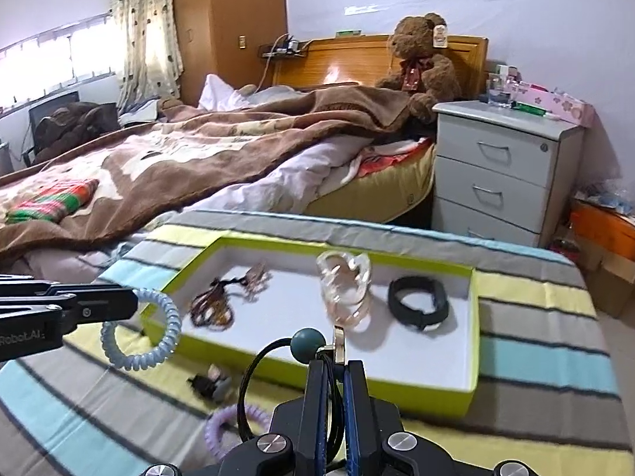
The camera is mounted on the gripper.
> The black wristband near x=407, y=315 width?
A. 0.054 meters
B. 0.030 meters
A
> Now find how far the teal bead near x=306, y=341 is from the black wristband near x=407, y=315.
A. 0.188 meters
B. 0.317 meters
A
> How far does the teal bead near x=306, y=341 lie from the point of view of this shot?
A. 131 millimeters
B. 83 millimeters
A
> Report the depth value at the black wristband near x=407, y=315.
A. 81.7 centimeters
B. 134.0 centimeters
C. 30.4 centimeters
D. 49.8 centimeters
C
